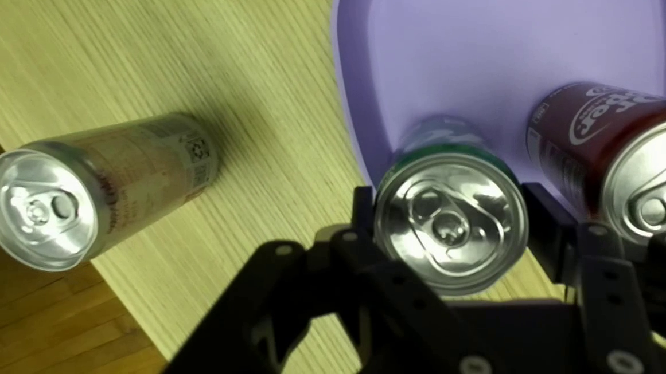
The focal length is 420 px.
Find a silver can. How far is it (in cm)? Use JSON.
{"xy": [129, 182], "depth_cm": 18.9}
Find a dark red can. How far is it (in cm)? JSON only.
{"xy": [637, 162], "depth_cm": 13.8}
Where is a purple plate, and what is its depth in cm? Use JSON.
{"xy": [505, 36], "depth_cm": 23.1}
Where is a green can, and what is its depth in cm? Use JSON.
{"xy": [451, 225], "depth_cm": 15.4}
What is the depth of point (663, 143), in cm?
13.4
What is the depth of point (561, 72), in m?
0.232
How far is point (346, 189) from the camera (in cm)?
26.7
